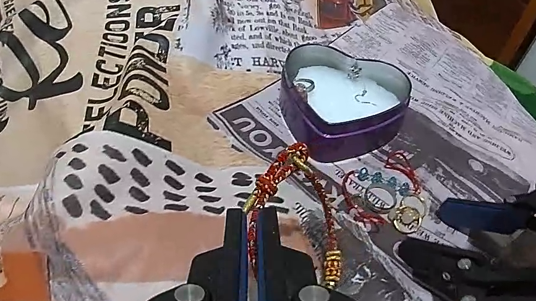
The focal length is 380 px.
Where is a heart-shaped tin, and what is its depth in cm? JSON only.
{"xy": [330, 140], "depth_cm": 24.4}
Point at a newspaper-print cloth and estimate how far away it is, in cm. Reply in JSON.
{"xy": [44, 193], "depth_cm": 15.8}
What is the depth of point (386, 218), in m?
0.22
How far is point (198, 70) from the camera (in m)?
0.30
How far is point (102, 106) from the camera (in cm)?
24.0
